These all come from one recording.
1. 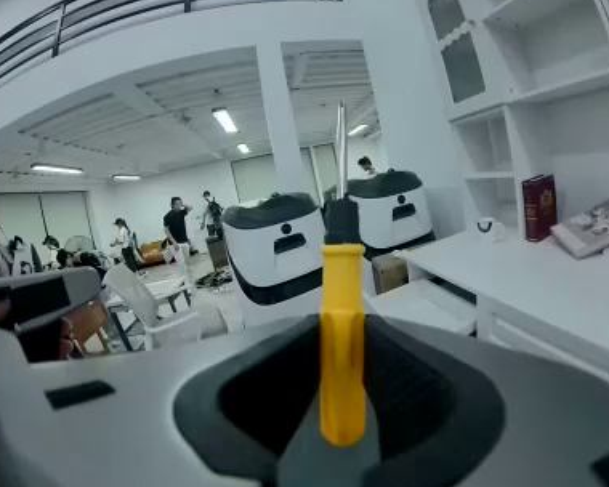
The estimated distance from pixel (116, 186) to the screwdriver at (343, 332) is 688 cm.
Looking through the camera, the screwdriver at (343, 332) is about 11 cm away.
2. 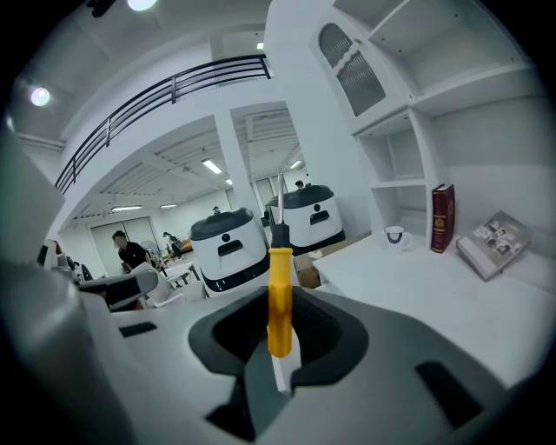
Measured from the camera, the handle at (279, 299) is 10 cm away.
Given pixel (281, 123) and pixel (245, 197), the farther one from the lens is pixel (281, 123).
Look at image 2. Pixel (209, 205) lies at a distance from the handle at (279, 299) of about 549 cm.
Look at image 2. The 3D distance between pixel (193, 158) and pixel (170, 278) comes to 281 cm.
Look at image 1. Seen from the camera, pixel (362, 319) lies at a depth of 11 cm.
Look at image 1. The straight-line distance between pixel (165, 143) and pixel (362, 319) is 565 cm.
